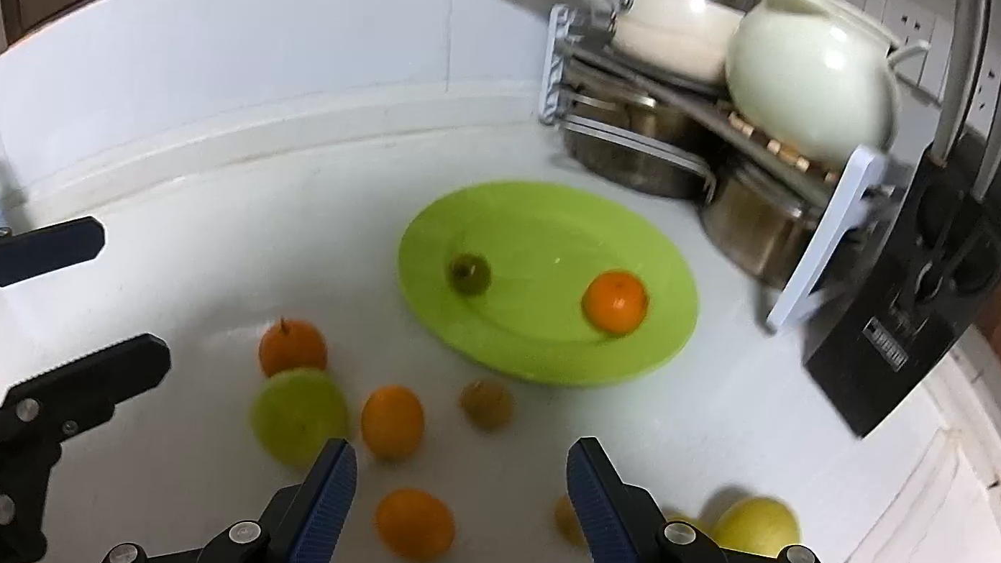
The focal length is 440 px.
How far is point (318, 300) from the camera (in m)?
0.300
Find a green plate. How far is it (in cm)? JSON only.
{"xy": [545, 239], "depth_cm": 35.4}
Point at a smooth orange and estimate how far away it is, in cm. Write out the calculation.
Pixel: (617, 297)
Edge pixels: (587, 287), (644, 316)
Apparent span = √((644 - 587)² + (316 - 287)²) = 64 px
Real span ≈ 4.0 cm
Distance from the camera = focal length · real span / apparent span = 440 · 4.0 / 64 = 27.5 cm
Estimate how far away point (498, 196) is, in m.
0.373
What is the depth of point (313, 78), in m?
0.426
